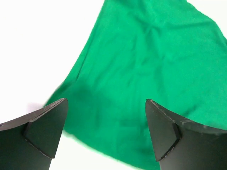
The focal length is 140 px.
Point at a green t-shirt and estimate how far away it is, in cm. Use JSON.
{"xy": [152, 71], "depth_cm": 30.6}
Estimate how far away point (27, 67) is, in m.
0.23
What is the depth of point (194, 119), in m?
0.36
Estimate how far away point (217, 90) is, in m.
0.37
